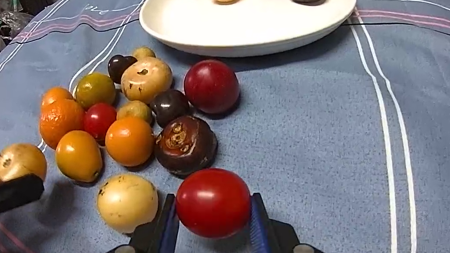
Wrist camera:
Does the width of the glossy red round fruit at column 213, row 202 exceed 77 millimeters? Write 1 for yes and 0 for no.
0

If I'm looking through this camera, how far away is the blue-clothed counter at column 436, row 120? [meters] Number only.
0.152

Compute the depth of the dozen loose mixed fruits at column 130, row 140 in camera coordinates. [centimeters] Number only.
17.4

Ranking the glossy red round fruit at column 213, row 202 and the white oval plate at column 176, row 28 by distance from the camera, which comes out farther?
white oval plate

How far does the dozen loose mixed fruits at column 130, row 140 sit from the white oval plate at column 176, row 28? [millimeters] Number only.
177

